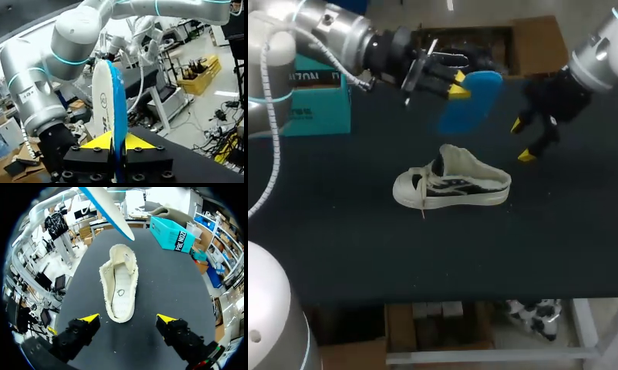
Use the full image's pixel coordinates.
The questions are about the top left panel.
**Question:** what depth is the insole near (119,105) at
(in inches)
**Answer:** Approximately 4.6 in.

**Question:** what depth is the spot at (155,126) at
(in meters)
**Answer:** Looks like 1.826 m.

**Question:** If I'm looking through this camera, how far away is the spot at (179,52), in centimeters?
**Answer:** Approximately 317.1 cm.

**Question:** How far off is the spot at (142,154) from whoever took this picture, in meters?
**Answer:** It's 0.092 m away.

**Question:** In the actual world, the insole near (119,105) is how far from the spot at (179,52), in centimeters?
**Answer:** Straight line: 339.9 cm.

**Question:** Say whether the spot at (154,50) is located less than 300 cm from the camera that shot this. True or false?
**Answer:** True.

